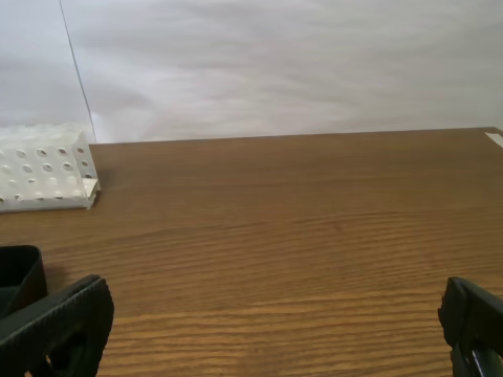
Q: Need the left-right offset of the white perforated plastic rack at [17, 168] wrt the fingertips.
[a] left 12.3 inches [b] right 12.3 inches
A: a
Q: At what distance from the camera does the white perforated plastic rack appear?
[a] 15.9 inches [b] 29.7 inches
A: a
